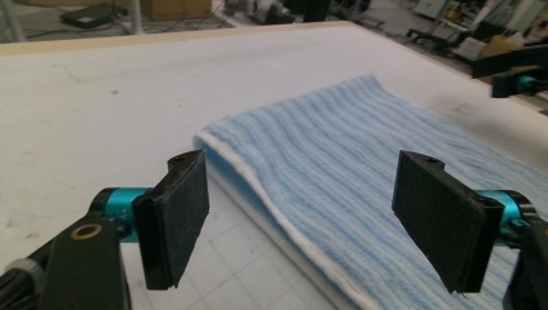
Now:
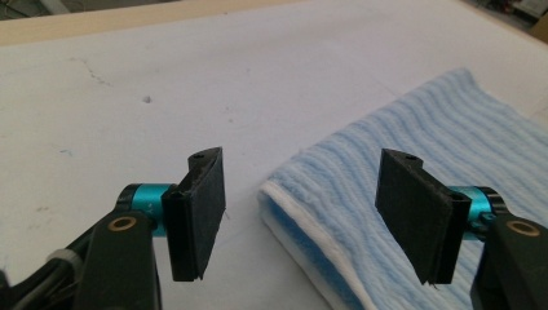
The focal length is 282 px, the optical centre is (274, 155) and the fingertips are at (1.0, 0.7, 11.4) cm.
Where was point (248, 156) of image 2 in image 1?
[192, 127]
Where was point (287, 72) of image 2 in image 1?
[229, 77]
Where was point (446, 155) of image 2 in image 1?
[347, 127]
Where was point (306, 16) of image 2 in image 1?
[250, 42]
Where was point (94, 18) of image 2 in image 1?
[74, 42]
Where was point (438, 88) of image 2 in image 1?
[347, 86]
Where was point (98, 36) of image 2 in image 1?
[77, 53]
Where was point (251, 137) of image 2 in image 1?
[196, 116]
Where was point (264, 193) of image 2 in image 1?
[199, 139]
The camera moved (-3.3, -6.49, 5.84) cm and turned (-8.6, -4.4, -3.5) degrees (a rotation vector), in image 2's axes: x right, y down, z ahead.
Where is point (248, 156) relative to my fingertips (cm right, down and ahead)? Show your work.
Same point in image 1: (192, 127)
Lens distortion: small
Corrected for the turn = (192, 127) rotated by (8.6, 4.4, 3.5) degrees = (216, 80)
Parallax in y = 80 − 156 = -76 px
Pixels from centre = 80 − 155 = -75 px
Depth = (focal length × move down − pixels from centre × move ahead) / parallax = (282 × (-6.49) − (-75) × 5.84) / (-76) = (-1830.18 − (-438)) / (-76) = -1392.18 / (-76) = 18.3 cm
Right of the camera = (x − centre x) × depth / focal length = (248 − 274) × 18.3 / 282 = -1.7 cm
Down from the camera = (y − centre y) × depth / focal length = (156 − 155) × 18.3 / 282 = 0.1 cm
From the fingertips = (right, down, depth) − fingertips = (-1.7, 0.1, 18.3) − (1.0, 0.7, 11.4) = (-2.7, -0.6, 6.9) cm
Between the fingers? no
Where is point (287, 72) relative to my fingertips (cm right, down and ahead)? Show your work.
Same point in image 1: (229, 77)
Lens distortion: small
Corrected for the turn = (229, 77) rotated by (8.6, 4.4, 3.5) degrees = (256, 28)
Parallax in y = 28 − 72 = -44 px
Pixels from centre = 28 − 155 = -127 px
Depth = (focal length × move down − pixels from centre × move ahead) / parallax = (282 × (-6.49) − (-127) × 5.84) / (-44) = (-1830.18 − (-741.68)) / (-44) = -1088.5 / (-44) = 24.7 cm
Right of the camera = (x − centre x) × depth / focal length = (287 − 274) × 24.7 / 282 = 1.1 cm
Down from the camera = (y − centre y) × depth / focal length = (72 − 155) × 24.7 / 282 = -7.3 cm
From the fingertips = (right, down, depth) − fingertips = (1.1, -7.3, 24.7) − (1.0, 0.7, 11.4) = (0.1, -8.0, 13.3) cm
Between the fingers? no
